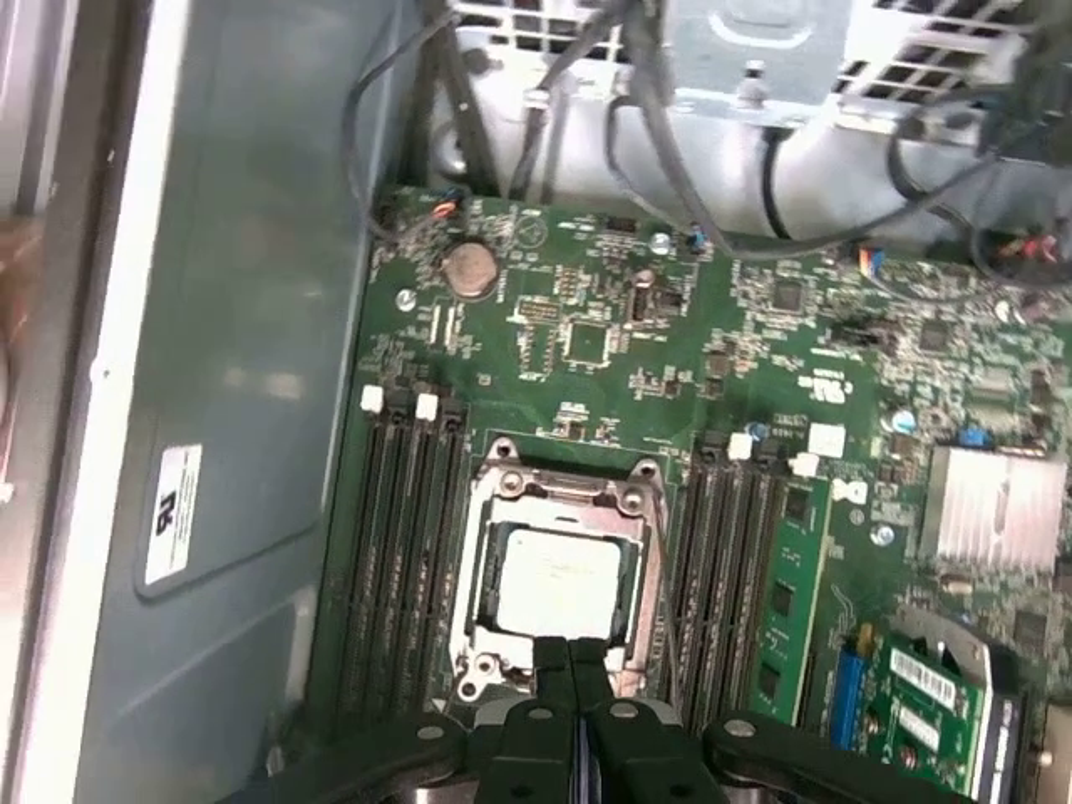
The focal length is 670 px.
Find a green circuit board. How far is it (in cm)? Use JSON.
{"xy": [670, 335], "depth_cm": 25.7}
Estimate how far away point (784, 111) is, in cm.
17.9
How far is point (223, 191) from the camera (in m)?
0.15
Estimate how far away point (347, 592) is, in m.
0.25
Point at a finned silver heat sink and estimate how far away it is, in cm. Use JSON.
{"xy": [1004, 505], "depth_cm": 24.4}
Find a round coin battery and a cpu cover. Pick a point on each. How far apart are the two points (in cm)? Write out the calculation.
Round coin battery: at (471, 267), depth: about 25.3 cm
Cpu cover: at (561, 489), depth: about 25.1 cm
Gap across the image: about 9.1 cm
Depth gap = 25.3 - 25.1 = 0.2 cm
Distance = sqrt(gap across the image^2 + depth gap^2) = sqrt(9.1^2 + 0.2^2) = 9.1 cm
